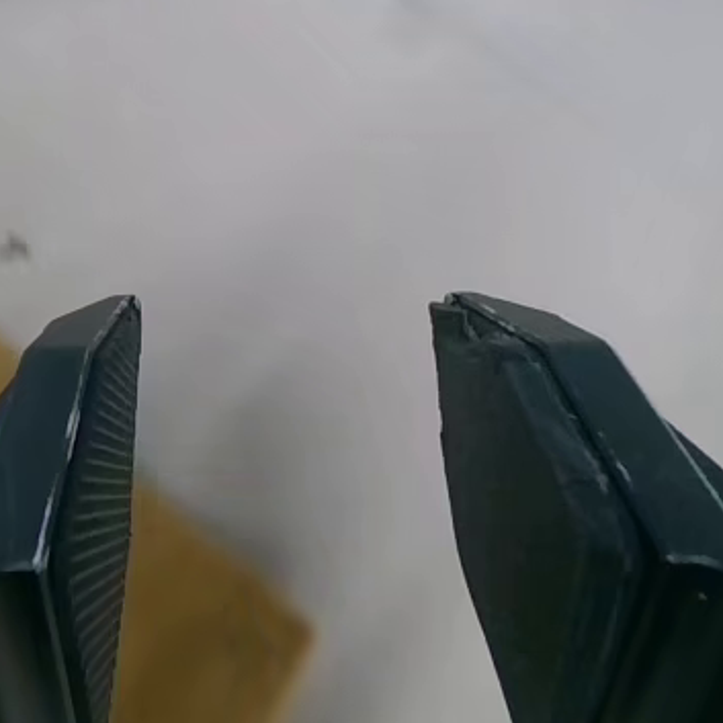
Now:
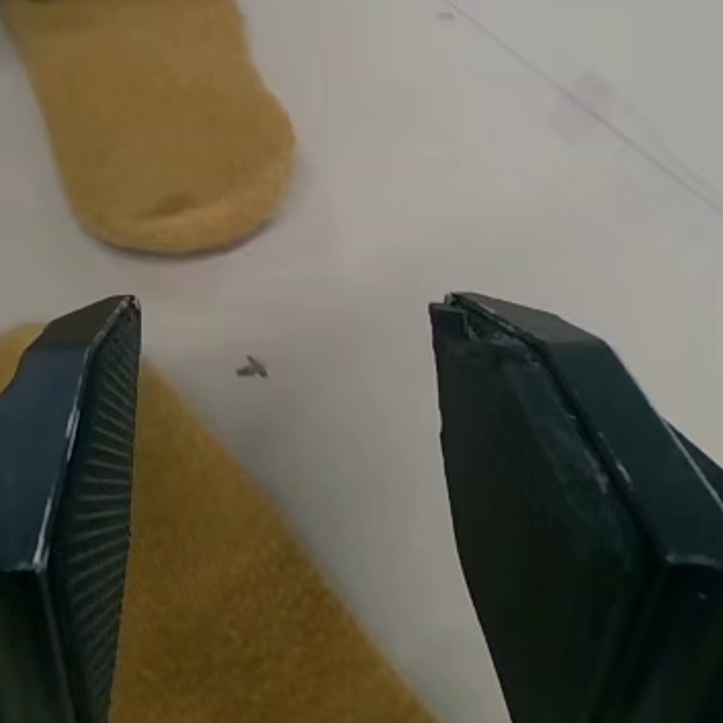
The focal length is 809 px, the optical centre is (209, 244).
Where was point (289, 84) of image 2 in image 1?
out of view
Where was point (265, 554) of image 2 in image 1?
hidden
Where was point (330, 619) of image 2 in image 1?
hidden
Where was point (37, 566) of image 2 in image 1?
on the gripper
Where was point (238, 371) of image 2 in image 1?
[1, 251]
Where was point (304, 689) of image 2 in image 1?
hidden
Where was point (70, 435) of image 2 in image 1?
on the gripper
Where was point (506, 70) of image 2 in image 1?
out of view
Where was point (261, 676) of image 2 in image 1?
hidden
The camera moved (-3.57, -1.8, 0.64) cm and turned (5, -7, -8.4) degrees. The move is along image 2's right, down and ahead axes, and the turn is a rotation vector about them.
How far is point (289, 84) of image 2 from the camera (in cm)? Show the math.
Match in image 1: out of view, so can't triangulate
Depth by eye ~ 28.9 cm
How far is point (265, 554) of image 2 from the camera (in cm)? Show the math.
Match in image 1: hidden, so can't triangulate
Depth by eye ~ 16.7 cm
